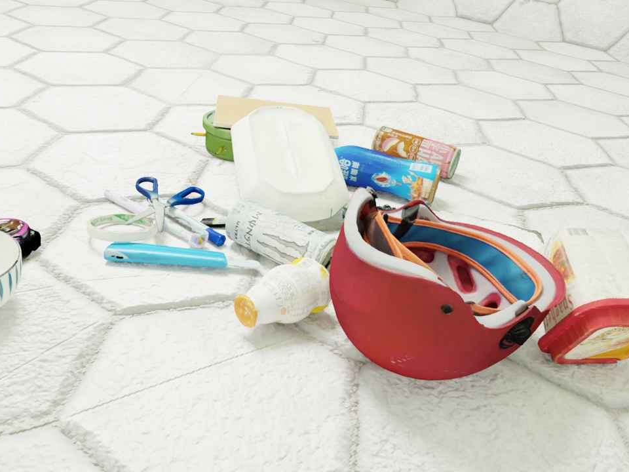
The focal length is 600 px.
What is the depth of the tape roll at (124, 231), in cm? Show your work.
Opposite edges: (86, 227), (157, 227)
Actual size ~ 8.8 cm
Size in the image = 157 - 86 = 71 px
Distance from the camera = focal length * actual size / size in the image = 600 * 8.8 / 71 = 74.4 cm
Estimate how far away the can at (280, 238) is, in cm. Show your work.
Opposite edges: (226, 216), (330, 259)
Actual size ~ 13.9 cm
Size in the image = sqrt((330 - 226)**2 + (259 - 216)**2) = 113 px
Distance from the camera = focal length * actual size / size in the image = 600 * 13.9 / 113 = 73.8 cm
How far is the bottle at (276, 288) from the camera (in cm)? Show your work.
Opposite edges: (236, 316), (328, 274)
Actual size ~ 10.9 cm
Size in the image = sqrt((328 - 236)**2 + (316 - 274)**2) = 101 px
Distance from the camera = focal length * actual size / size in the image = 600 * 10.9 / 101 = 64.8 cm
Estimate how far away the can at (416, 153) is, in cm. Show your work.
Opposite edges: (374, 137), (457, 165)
Actual size ~ 15.3 cm
Size in the image = sqrt((457 - 374)**2 + (165 - 137)**2) = 88 px
Distance from the camera = focal length * actual size / size in the image = 600 * 15.3 / 88 = 104.3 cm
